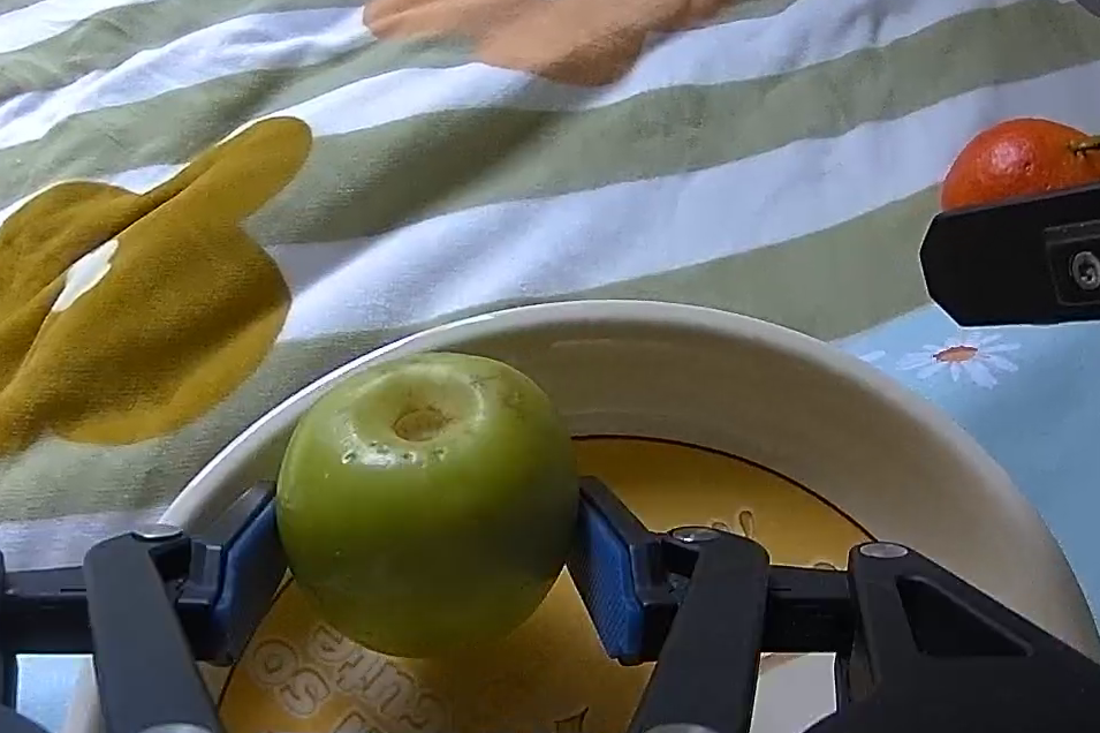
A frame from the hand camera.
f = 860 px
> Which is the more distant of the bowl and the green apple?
The bowl.
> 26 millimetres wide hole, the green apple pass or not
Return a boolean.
False
